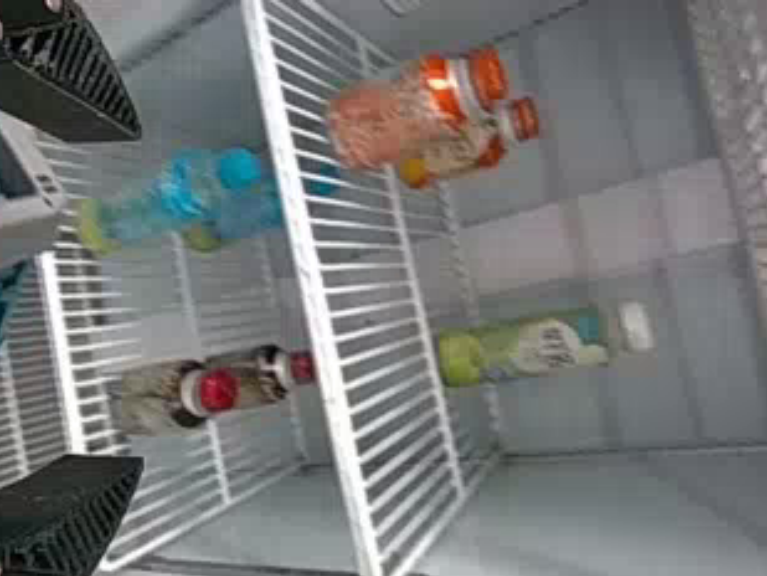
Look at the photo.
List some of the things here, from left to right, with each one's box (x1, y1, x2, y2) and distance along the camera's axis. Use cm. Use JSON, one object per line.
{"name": "dark bottle with red cap", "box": [107, 360, 238, 434], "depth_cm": 47.7}
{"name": "blue bottle", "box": [184, 181, 285, 253], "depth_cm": 57.2}
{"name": "dark bottle with red cap", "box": [209, 345, 315, 410], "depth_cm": 58.0}
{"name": "orange juice bottle", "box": [328, 47, 509, 169], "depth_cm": 37.5}
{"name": "orange juice bottle", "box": [397, 97, 541, 189], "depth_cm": 47.7}
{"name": "green bottle", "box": [437, 303, 653, 387], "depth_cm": 44.9}

